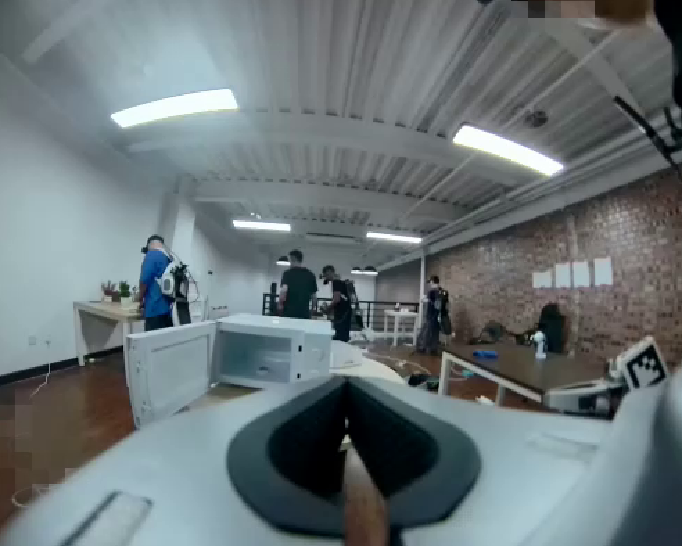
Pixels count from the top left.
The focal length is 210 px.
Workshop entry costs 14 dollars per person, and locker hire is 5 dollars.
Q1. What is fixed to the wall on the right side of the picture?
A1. A row of white paper sheets

Q2. What is the Euclidean distance between the microwave at pixel 262,349 and the spot at 483,234?
A2. About 12.6 ft

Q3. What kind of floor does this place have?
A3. The floor is dark reddish-brown and looks like wood.

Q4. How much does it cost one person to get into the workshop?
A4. Workshop entry costs 14 dollars per person.

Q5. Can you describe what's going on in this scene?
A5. Several people, some wearing backpacks, are standing around tables in a large room with a white ceiling and bright strip lights. In front of the camera's dark gripper is a white microwave with its door hanging open. A brick wall runs along the right side, and potted plants sit on a table to the left.

